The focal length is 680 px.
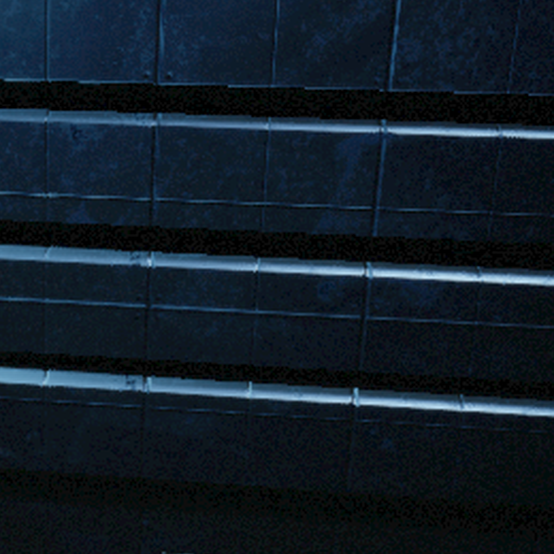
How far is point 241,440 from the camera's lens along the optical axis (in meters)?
4.97

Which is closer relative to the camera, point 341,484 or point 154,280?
point 154,280

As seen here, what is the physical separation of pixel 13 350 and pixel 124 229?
121 cm

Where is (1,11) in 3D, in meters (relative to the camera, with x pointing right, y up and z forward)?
(-1.85, 1.77, 4.39)

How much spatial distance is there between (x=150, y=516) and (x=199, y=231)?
230 centimetres

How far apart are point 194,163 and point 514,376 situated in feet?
8.74

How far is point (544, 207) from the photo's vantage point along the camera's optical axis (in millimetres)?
4970

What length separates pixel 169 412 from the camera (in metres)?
4.88

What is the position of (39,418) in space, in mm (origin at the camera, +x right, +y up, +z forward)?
(-1774, -1053, 4780)

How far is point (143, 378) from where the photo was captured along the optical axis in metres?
4.90

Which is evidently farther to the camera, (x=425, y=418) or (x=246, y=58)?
(x=425, y=418)

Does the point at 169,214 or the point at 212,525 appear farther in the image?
the point at 212,525

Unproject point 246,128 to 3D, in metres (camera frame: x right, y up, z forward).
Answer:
(-0.25, 0.98, 4.68)

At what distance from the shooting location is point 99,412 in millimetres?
4824

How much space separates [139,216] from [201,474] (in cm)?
195

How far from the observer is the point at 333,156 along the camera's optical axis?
477 centimetres

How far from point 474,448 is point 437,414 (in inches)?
14.4

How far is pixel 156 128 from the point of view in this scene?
461cm

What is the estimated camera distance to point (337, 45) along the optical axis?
4.68m

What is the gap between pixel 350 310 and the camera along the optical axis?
16.1 ft

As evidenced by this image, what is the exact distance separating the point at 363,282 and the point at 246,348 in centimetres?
92
